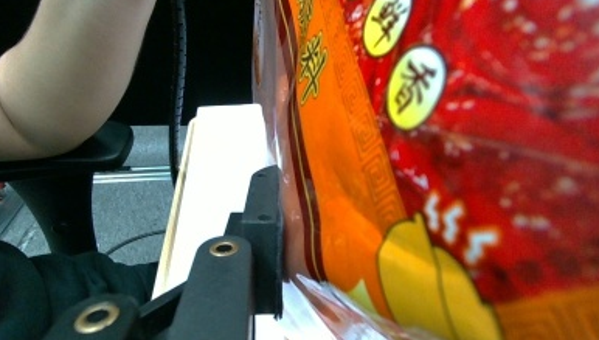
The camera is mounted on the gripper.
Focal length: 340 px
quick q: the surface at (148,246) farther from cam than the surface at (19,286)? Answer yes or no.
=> Yes
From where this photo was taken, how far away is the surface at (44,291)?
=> Approx. 30.0 cm
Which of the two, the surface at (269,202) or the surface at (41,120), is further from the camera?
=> The surface at (41,120)
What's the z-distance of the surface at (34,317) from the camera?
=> Approx. 27.5 cm
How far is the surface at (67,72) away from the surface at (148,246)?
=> Approx. 98.4 cm
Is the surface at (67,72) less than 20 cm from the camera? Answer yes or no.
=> No
